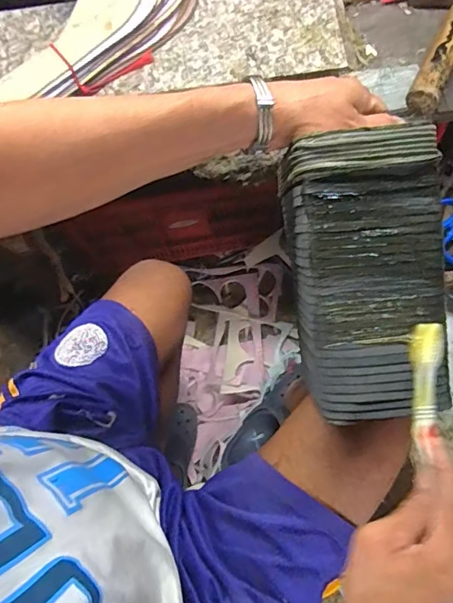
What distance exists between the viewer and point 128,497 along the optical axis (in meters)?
0.466

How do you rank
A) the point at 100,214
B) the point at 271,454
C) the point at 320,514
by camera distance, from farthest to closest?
the point at 100,214
the point at 271,454
the point at 320,514

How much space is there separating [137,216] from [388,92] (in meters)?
0.568

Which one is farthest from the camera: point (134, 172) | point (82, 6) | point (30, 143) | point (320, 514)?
point (82, 6)

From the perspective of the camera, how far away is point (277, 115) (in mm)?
349

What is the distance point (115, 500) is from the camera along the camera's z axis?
442 mm

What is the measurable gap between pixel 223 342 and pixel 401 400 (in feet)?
2.440

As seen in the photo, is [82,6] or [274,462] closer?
[274,462]

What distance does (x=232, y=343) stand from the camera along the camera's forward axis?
42.78 inches

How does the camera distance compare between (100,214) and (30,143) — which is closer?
(30,143)

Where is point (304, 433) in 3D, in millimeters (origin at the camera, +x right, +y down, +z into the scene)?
(76, 126, 443)

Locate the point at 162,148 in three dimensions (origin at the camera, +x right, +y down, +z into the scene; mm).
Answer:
(-47, -114, 349)

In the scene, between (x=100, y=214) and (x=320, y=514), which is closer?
(x=320, y=514)

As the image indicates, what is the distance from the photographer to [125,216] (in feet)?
3.110

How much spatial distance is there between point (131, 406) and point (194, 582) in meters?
0.229

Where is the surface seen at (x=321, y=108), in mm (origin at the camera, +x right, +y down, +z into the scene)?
(75, -150, 351)

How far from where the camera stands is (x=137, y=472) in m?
0.524

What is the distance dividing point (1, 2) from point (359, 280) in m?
0.577

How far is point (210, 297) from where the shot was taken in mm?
1140

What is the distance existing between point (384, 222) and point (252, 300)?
2.568ft

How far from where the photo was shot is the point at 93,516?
392mm

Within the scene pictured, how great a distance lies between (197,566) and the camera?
449 millimetres

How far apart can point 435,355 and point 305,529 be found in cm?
19.9
